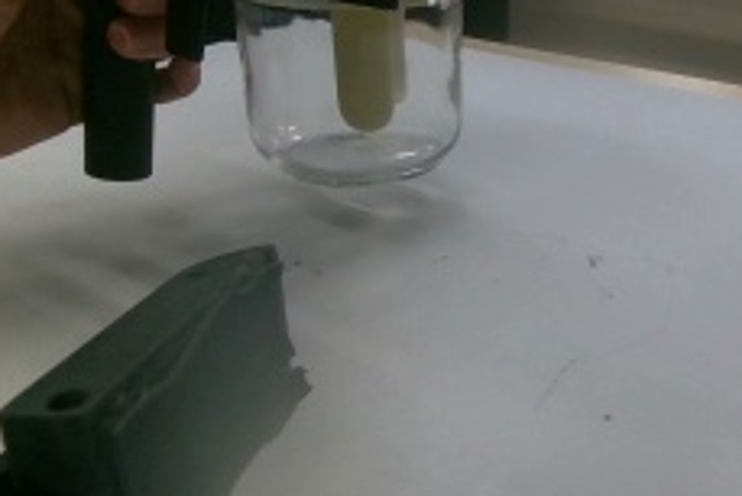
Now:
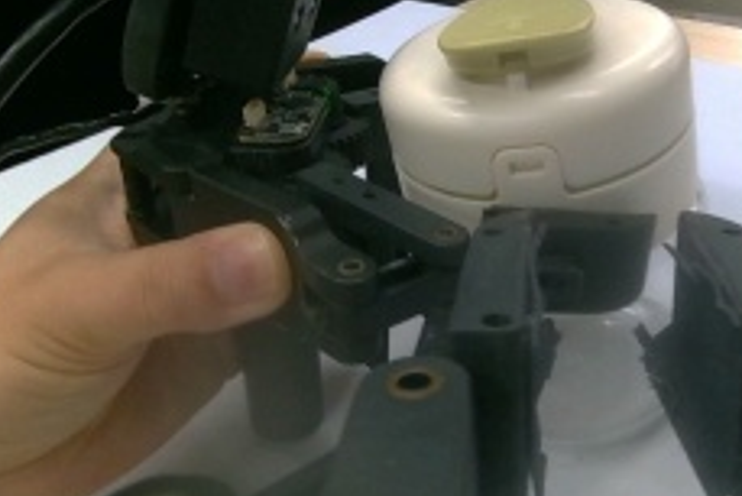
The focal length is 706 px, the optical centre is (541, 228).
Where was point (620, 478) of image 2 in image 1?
[474, 267]
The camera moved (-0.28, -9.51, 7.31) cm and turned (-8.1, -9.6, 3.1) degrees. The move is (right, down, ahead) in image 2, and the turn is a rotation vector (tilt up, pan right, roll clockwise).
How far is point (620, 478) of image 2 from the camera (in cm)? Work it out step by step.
Same point in image 1: (474, 267)
Lens distortion: small
Without the rotation = (474, 267) rotated by (8.1, 9.6, -3.1) degrees = (592, 167)
Parallax in y = 167 - 478 = -311 px
Pixels from centre = 167 - 228 = -61 px
Depth = (focal length · move down - pixels from centre · move ahead) / parallax = (706 · (-9.51) - (-61) · 7.31) / (-311) = (-6714.06 - (-445.91)) / (-311) = -6268.15 / (-311) = 20.2 cm
